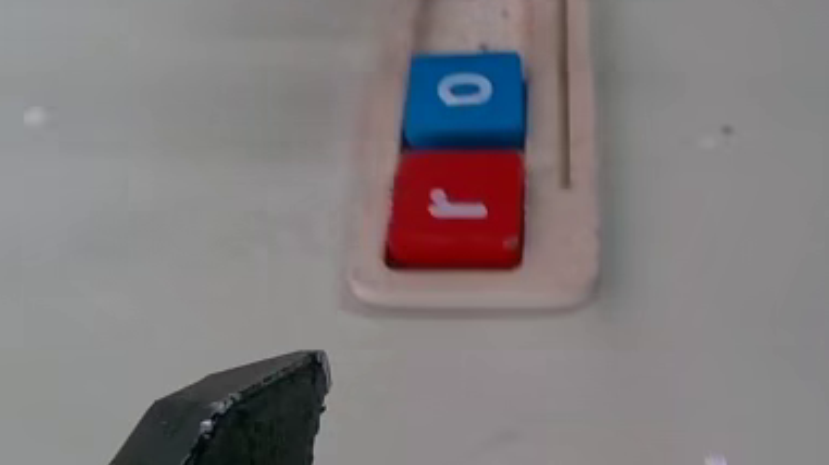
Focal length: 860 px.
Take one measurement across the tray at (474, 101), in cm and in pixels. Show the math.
Physical size ≈ 6.0 cm
Endpoints: (366, 101), (595, 101)
Size in pixels = 595 - 366 = 229 px
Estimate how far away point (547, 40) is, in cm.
23.7
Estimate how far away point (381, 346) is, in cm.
18.8
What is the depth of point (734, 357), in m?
0.188
